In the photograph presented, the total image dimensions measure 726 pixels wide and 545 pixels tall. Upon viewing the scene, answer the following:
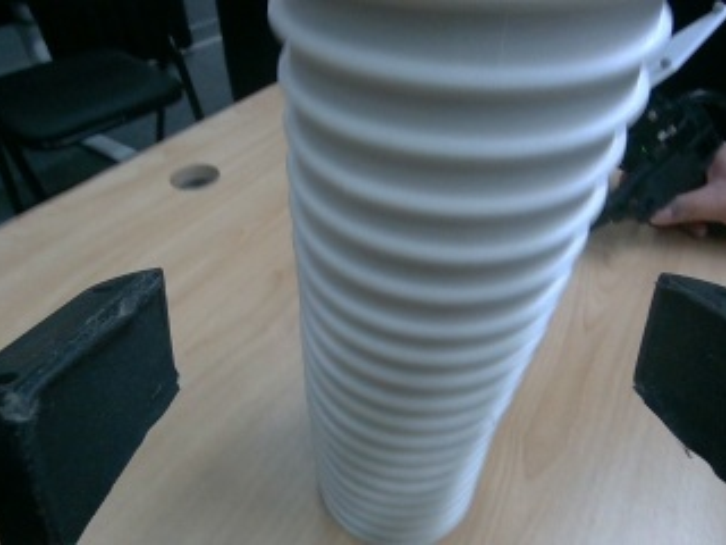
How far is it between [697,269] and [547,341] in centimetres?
16.3

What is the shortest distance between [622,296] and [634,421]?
0.11 metres

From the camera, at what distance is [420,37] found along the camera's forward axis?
0.09m

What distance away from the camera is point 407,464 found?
0.612 feet

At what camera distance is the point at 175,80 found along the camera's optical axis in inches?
43.85

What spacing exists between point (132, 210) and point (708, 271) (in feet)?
1.64

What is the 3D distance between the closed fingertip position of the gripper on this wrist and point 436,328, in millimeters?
22

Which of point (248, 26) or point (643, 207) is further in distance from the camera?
point (248, 26)

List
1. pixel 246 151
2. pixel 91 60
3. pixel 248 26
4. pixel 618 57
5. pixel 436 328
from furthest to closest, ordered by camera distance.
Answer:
1. pixel 248 26
2. pixel 91 60
3. pixel 246 151
4. pixel 436 328
5. pixel 618 57

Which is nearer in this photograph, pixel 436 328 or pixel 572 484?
pixel 436 328

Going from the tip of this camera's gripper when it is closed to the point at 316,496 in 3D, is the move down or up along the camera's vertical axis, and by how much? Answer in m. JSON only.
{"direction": "down", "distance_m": 0.113}

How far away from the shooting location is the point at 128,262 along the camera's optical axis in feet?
1.31

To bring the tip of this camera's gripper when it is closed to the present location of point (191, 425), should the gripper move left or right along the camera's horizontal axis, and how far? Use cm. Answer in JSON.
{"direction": "left", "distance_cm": 11.1}

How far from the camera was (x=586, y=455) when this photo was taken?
0.28 meters

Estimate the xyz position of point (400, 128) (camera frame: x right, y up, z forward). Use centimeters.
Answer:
(0.7, 2.9, 9.7)

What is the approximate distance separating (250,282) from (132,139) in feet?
5.20

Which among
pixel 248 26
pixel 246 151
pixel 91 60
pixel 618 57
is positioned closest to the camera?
pixel 618 57

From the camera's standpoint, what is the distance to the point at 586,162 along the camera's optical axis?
107mm

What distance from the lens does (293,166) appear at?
0.416 ft

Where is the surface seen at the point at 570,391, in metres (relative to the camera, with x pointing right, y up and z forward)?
(0.131, -0.075, 0.312)

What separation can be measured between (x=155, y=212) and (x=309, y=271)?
360 millimetres

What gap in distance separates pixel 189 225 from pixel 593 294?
0.34m

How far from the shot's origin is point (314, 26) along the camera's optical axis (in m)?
0.10

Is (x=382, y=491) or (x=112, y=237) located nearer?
(x=382, y=491)

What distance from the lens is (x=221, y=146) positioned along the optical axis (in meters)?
0.54

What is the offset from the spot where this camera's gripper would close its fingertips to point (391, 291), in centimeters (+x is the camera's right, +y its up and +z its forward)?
(-0.2, 0.2, 1.1)

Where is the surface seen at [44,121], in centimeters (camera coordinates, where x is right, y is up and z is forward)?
(-64.0, 30.3, 96.8)
